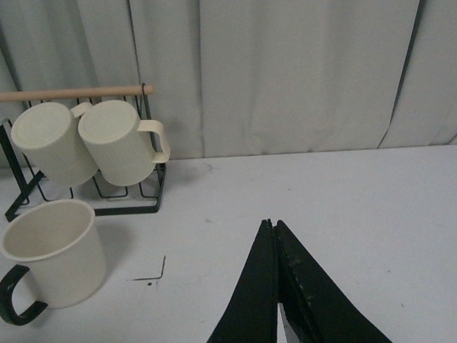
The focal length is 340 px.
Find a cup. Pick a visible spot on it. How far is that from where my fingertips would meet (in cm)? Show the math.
Where the fingertips would meet: at (258, 226), depth: about 10.0 cm
Cup: at (53, 243), depth: about 41.4 cm
Ahead = object depth - fingertip depth = 41.4 - 10.0 = 31.4 cm
Right of the fingertips: about -22.8 cm
Down from the fingertips: about 9.2 cm
Straight-line distance = sqrt(ahead^2 + right^2 + down^2) = sqrt(31.4^2 + (-22.8)^2 + 9.2^2) = 39.9 cm
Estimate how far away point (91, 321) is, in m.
0.362
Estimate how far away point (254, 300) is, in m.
0.067
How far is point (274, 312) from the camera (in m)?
0.065
